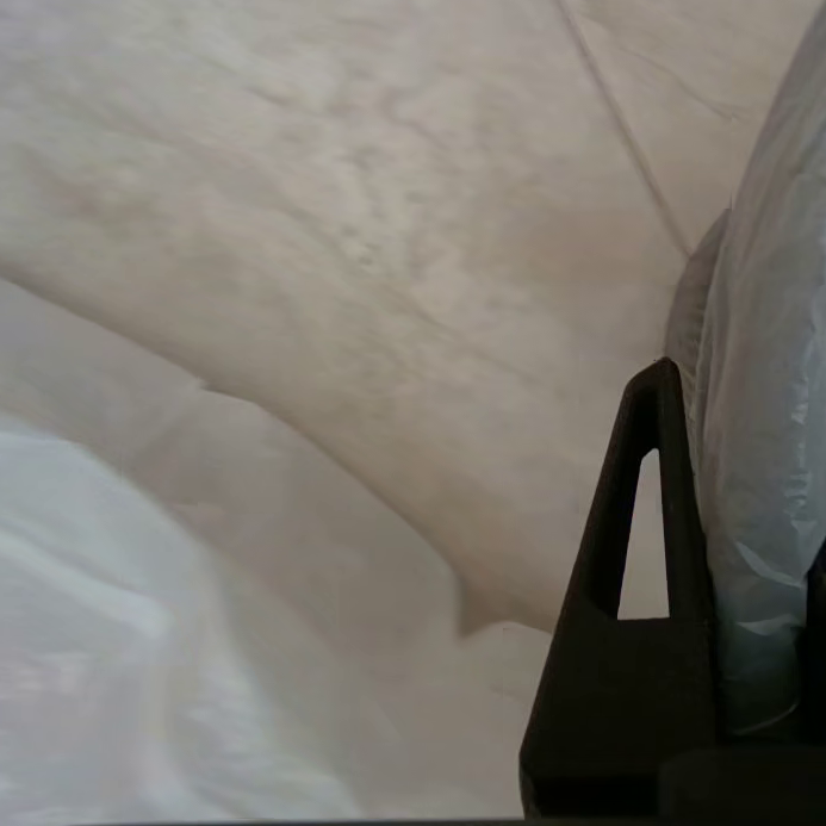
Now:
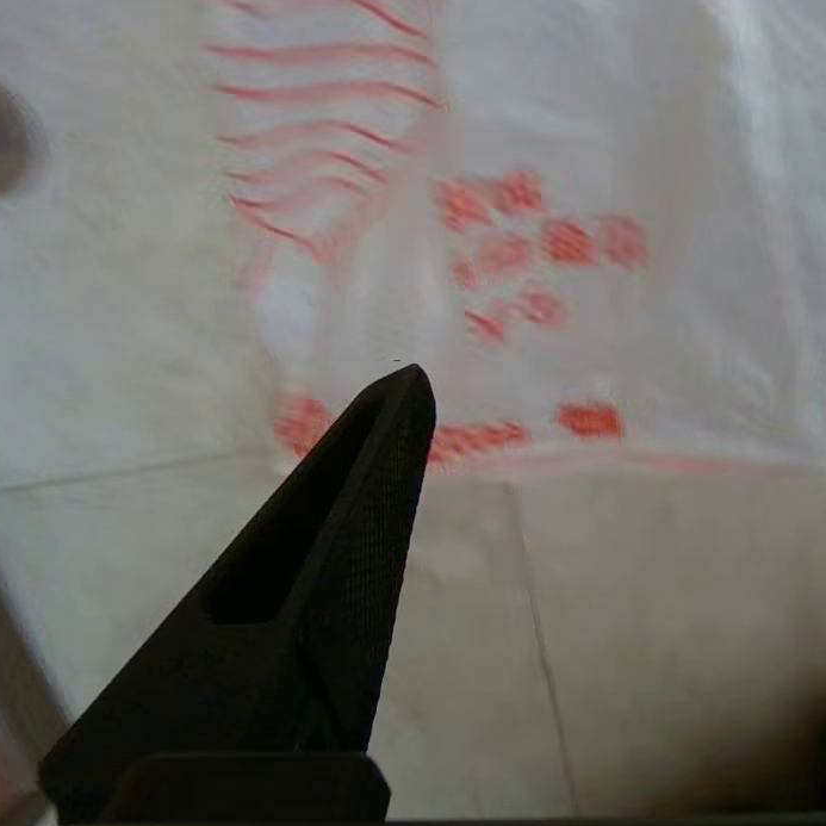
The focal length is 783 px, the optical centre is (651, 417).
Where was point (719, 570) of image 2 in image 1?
out of view
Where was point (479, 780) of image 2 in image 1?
out of view
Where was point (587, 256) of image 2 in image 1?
out of view
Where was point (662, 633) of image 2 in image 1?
out of view
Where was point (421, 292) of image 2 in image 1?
out of view
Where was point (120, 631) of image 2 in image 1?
out of view
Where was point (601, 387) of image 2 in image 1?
out of view
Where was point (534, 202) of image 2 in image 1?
out of view
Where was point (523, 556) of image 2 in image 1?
out of view
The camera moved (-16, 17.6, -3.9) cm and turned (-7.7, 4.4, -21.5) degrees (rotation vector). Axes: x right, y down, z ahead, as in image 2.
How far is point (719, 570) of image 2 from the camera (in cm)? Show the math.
Match in image 1: out of view, so can't triangulate
Depth ≈ 54.5 cm
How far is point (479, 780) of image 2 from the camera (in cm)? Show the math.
Match in image 1: out of view, so can't triangulate
Depth ≈ 58.3 cm
